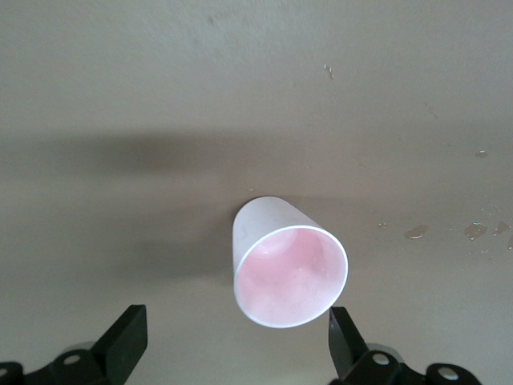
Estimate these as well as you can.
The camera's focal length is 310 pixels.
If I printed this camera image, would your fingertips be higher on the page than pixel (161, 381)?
yes
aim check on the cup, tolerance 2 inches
yes
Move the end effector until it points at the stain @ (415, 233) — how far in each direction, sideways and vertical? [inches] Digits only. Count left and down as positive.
(-6.6, -0.5)
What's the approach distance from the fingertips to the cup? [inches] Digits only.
3.6
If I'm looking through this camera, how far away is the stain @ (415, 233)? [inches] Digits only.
12.2
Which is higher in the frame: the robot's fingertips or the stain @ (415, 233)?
the stain @ (415, 233)
